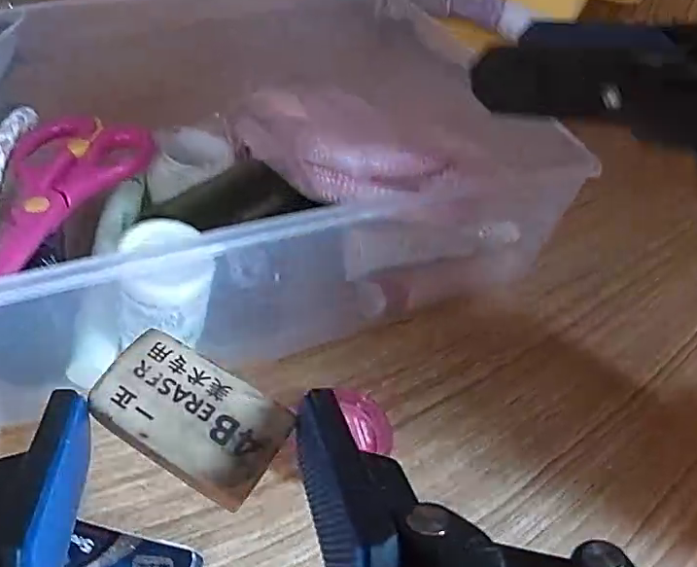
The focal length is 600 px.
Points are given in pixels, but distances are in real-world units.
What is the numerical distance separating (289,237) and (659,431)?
0.670ft

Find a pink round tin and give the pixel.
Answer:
[362,421]

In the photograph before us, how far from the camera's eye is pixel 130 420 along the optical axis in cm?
11.4

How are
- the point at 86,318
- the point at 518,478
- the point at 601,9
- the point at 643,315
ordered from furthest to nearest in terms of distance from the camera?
the point at 601,9, the point at 643,315, the point at 518,478, the point at 86,318

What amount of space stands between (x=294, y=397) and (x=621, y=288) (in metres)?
0.201

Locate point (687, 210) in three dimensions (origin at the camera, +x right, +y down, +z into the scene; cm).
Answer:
(25.9, -4.9, 39.4)

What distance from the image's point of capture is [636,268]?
32.3 cm

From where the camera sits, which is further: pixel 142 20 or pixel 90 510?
pixel 142 20

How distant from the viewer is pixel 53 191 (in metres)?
0.194

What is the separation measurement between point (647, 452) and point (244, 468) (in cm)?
20.4

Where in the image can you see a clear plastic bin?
[2, 329]

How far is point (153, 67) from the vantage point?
0.865 ft

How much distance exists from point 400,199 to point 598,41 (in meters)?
0.075

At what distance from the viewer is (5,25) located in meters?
0.207

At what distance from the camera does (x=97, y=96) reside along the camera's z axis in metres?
0.261

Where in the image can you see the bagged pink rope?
(332, 154)

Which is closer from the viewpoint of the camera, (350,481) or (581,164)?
(350,481)

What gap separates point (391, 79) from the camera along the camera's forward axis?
12.88 inches

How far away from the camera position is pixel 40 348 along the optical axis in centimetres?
14.1

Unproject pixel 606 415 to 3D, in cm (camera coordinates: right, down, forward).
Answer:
(11.7, 5.8, 24.5)
